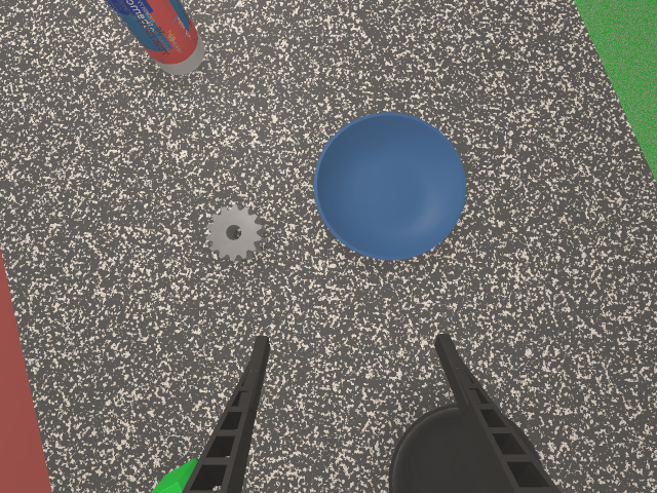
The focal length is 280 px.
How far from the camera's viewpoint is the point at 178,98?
0.28 m

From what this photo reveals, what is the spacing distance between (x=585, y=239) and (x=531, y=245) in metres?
0.05

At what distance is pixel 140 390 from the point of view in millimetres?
257

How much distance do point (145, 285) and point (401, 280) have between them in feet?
0.80

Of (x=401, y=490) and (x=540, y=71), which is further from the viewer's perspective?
(x=540, y=71)

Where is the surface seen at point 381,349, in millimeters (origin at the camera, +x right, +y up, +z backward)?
(48, -95, -258)

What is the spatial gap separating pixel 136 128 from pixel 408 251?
291 millimetres

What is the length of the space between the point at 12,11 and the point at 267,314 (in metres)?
0.42

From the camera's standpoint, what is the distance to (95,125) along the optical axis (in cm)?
28.2

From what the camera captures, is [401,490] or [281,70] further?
[281,70]

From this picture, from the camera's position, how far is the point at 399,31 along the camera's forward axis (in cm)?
28.7

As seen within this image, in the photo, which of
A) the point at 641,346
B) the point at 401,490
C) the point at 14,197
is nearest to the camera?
the point at 401,490

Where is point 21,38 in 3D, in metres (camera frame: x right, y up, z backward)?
(-0.320, 0.216, -0.292)

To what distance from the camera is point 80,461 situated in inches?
9.93

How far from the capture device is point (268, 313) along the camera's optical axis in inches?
10.32

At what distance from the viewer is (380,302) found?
0.858 feet

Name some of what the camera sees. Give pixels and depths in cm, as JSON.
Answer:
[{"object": "gear", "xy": [228, 229], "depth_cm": 25.5}, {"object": "bowl", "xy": [389, 186], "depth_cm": 26.8}]

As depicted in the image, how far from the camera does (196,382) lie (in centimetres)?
25.7
